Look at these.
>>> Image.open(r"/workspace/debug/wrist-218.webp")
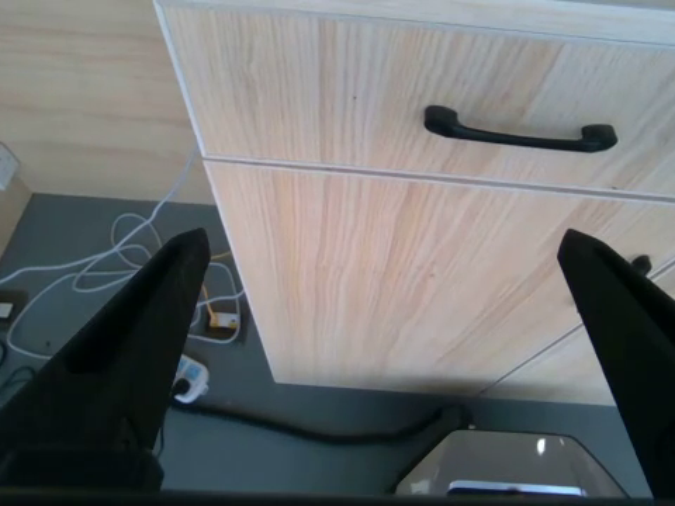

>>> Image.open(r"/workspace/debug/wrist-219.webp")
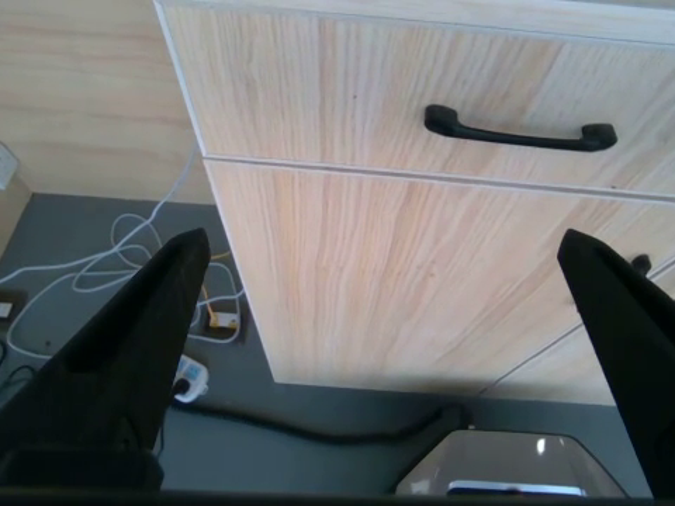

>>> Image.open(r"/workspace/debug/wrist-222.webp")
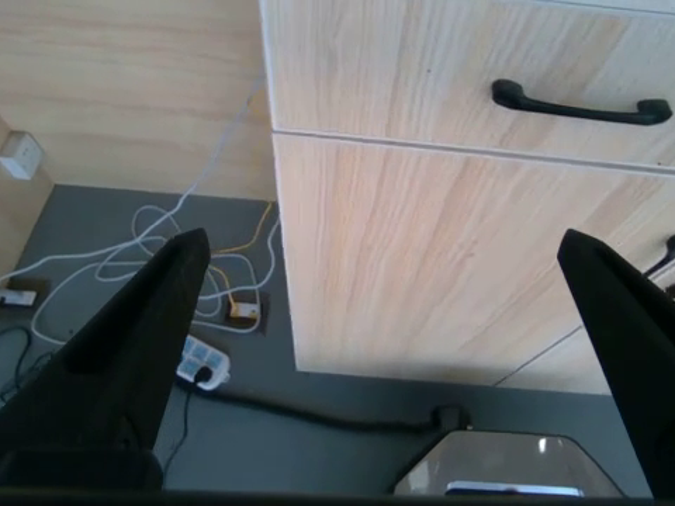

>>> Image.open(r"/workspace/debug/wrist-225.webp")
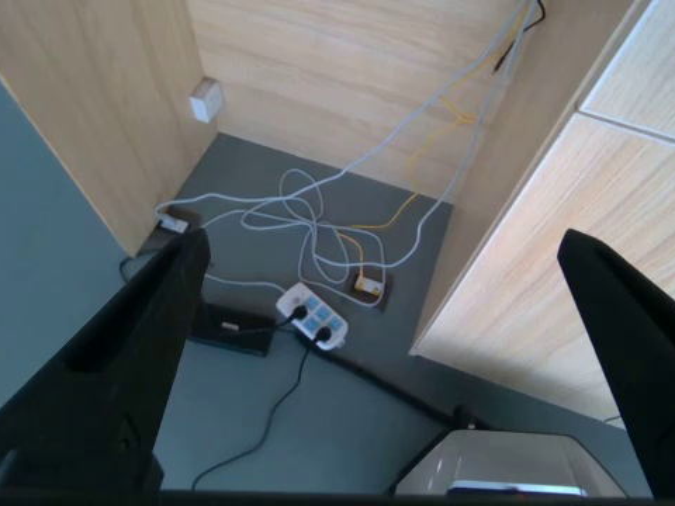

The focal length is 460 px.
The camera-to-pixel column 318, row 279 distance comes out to 1.102 m.
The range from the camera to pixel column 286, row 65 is 1.033 m.
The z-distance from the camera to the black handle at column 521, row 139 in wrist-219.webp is 0.289 m.
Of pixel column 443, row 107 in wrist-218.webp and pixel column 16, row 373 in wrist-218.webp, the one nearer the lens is pixel column 443, row 107 in wrist-218.webp.
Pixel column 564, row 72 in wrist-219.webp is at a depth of 0.262 m.
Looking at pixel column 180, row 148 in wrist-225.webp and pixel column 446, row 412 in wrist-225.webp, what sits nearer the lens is pixel column 446, row 412 in wrist-225.webp.
